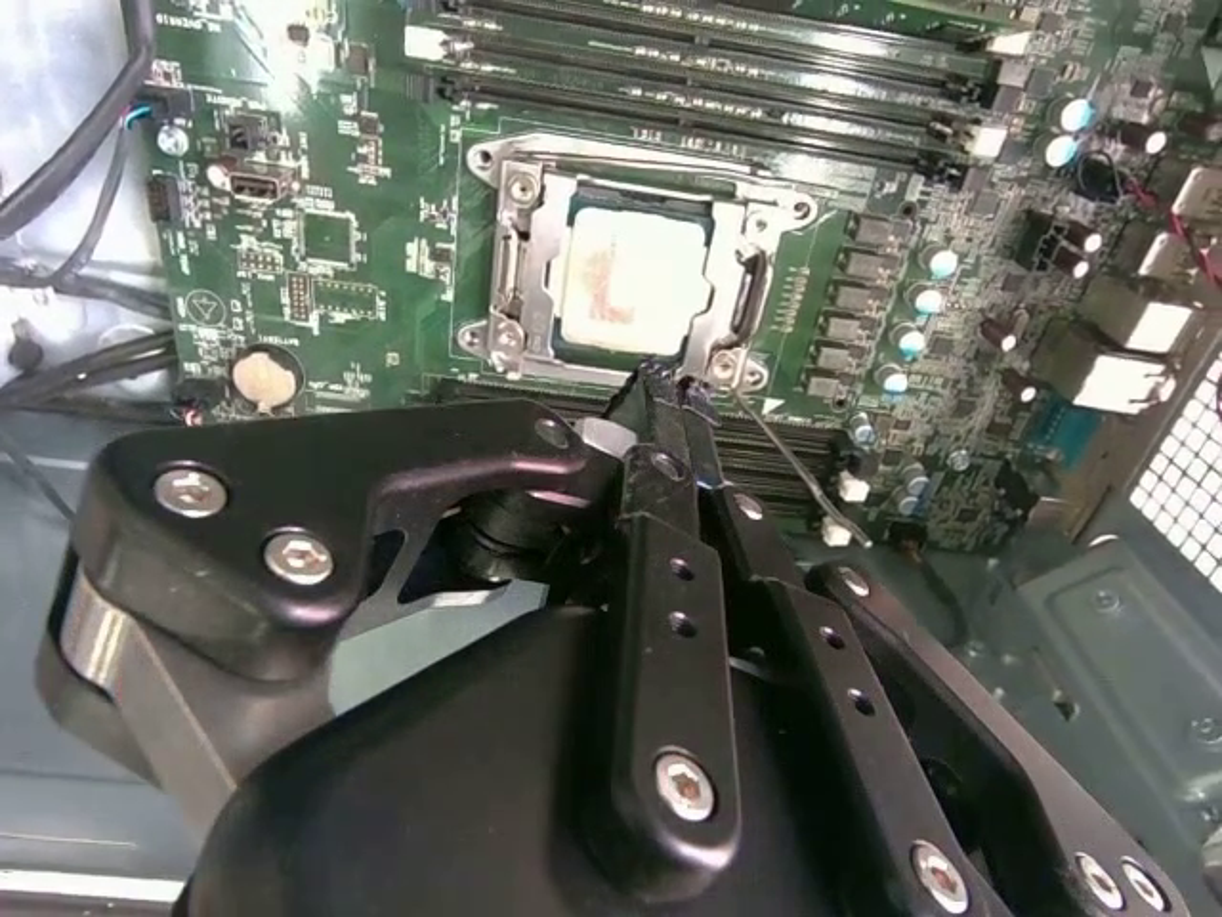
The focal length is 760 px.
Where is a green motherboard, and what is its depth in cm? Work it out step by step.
Position in the image: (892, 182)
Edges: (168, 275), (1207, 275)
Size in the image = 1207 - 168 = 1039 px
Physical size ~ 31.0 cm
Distance from the camera = focal length * physical size / size in the image = 760 * 31.0 / 1039 = 22.7 cm
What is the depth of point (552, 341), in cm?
24.0
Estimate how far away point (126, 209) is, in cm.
23.6
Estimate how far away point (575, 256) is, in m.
0.223
